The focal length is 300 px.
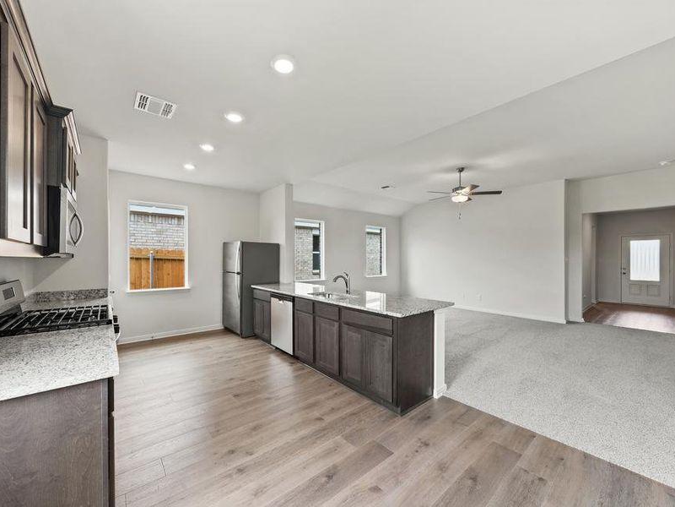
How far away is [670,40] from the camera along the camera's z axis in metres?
2.00

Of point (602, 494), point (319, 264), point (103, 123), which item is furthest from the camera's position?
point (319, 264)

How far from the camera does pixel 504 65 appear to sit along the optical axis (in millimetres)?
1972

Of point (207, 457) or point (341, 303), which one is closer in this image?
point (207, 457)

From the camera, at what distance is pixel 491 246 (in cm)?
686

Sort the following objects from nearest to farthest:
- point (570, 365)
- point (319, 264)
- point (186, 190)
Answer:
point (570, 365) < point (186, 190) < point (319, 264)

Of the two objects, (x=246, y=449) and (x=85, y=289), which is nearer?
(x=246, y=449)

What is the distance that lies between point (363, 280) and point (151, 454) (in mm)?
6330

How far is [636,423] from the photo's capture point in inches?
92.5

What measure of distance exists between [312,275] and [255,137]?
169 inches

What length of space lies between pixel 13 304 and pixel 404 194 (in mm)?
6475

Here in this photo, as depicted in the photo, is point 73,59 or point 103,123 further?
point 103,123

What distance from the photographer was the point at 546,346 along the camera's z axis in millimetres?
4347

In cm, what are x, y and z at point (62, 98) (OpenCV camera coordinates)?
(-222, -125, 244)

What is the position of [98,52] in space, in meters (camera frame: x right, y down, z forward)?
(-1.52, -1.27, 1.91)

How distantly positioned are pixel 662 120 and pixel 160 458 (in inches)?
220

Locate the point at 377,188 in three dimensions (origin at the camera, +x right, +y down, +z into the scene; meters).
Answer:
(0.86, -1.39, 6.34)

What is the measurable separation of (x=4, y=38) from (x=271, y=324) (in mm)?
3741

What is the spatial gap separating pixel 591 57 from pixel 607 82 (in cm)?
89

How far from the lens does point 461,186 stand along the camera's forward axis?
17.9ft

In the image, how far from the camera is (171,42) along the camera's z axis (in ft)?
5.95

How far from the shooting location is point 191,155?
3.81 meters

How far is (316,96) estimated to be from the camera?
2413 mm
